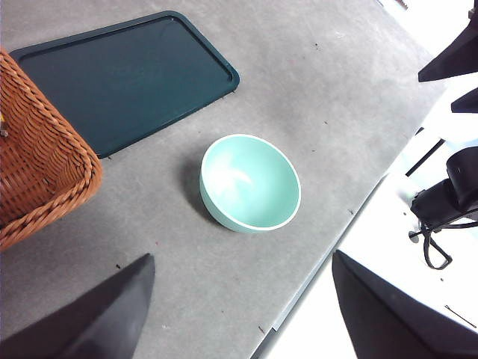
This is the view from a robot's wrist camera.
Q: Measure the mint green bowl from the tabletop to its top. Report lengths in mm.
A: 53 mm.
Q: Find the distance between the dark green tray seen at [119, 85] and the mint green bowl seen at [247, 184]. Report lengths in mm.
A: 204 mm.
